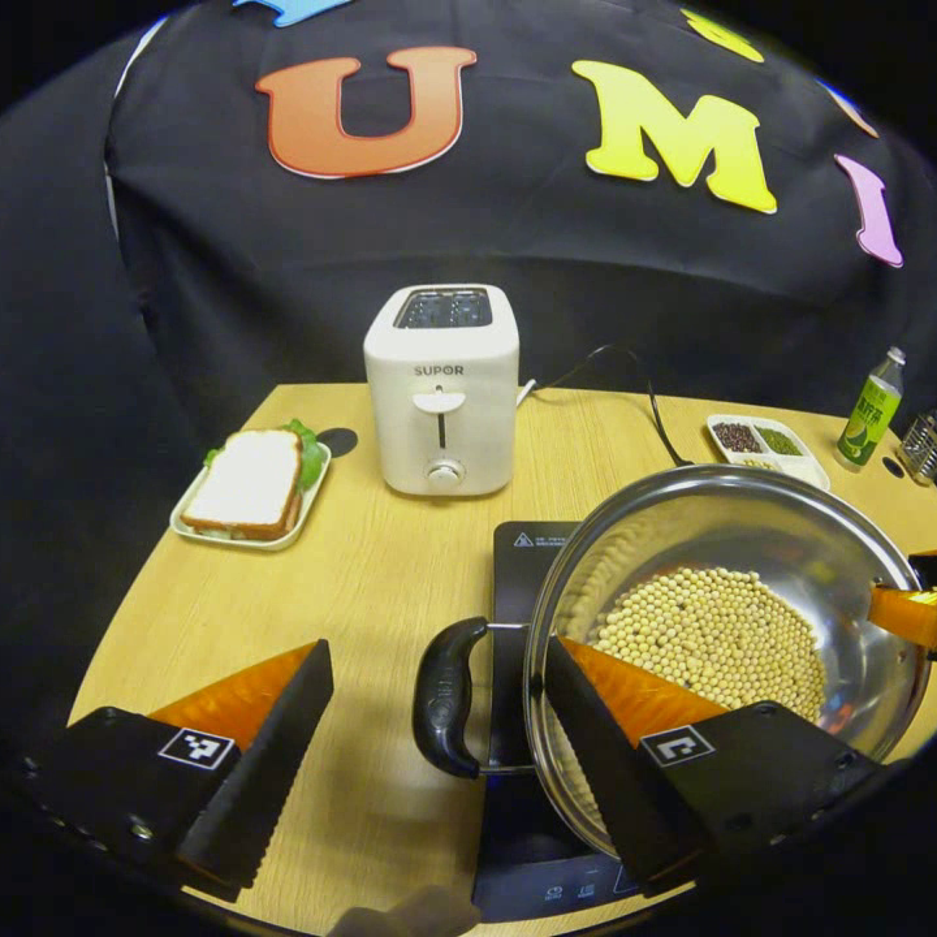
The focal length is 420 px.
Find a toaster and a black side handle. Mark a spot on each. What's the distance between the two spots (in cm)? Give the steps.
Toaster: pixel (440, 346), depth ≈ 28.0 cm
Black side handle: pixel (445, 672), depth ≈ 14.6 cm
Difference across the image ≈ 19.0 cm
Depth difference = 28.0 - 14.6 = 13.4 cm
Total distance = √(difference across the image² + depth difference²) = √(19.0² + 13.4²) = 23.2 cm
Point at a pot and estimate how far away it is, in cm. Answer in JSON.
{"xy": [706, 516], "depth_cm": 21.1}
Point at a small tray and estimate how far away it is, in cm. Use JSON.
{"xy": [307, 499], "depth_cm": 35.2}
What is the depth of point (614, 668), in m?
0.115
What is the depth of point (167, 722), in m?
0.073
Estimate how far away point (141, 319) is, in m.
0.468
